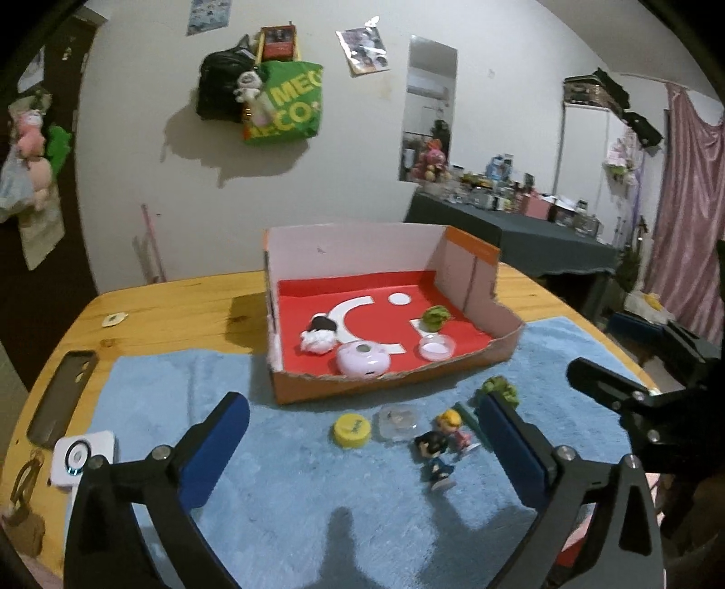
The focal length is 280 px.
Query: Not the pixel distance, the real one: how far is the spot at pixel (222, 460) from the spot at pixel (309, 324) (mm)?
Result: 278
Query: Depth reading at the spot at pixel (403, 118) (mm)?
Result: 1114
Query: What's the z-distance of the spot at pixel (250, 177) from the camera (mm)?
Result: 1070
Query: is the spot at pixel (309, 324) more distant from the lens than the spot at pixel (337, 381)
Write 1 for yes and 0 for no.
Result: 1
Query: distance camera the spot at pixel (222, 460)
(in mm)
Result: 77
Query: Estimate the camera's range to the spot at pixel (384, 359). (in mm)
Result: 265
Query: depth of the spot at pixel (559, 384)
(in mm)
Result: 272
